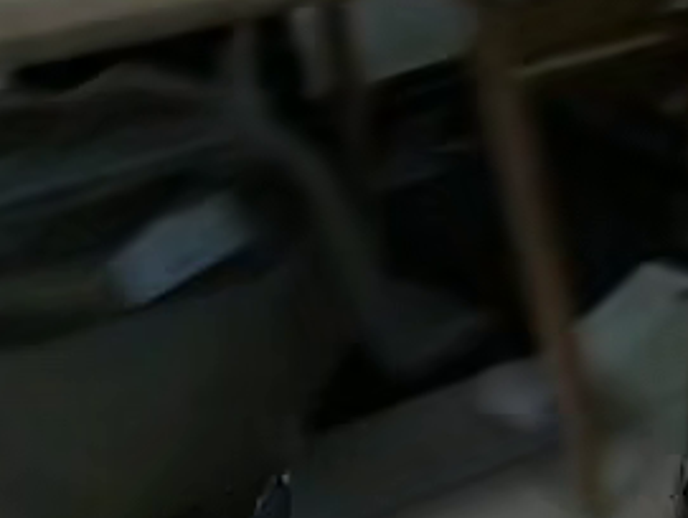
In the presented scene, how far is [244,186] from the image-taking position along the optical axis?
103.0 cm

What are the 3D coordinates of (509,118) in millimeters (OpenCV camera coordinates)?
(150, -126, 948)

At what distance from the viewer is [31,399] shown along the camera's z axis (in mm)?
947

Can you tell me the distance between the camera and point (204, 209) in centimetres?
97.2

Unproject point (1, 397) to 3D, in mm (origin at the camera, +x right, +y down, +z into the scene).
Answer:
(-311, 127, 945)

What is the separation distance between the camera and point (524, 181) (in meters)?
0.962

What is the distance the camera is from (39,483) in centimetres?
100.4

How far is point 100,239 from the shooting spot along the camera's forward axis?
965 millimetres

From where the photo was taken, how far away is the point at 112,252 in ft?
3.107

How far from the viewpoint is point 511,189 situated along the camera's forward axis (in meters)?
0.982

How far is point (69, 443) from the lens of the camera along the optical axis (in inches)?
38.59

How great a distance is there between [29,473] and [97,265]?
22.6cm

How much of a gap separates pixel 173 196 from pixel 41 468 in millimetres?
291

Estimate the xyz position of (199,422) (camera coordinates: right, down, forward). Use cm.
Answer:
(-14.3, 16.3, 101.7)

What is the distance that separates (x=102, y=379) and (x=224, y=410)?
13.3 cm
